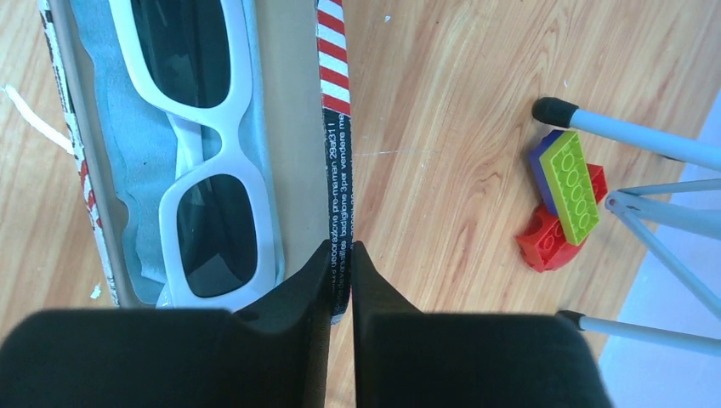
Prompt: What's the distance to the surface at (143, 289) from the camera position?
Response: 135 mm.

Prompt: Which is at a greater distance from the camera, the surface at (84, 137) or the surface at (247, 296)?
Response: The surface at (247, 296).

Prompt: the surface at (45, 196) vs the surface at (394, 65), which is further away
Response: The surface at (394, 65).

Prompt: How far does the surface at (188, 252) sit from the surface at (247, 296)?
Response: 30 mm.

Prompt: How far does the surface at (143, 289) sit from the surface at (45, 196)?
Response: 56 mm.

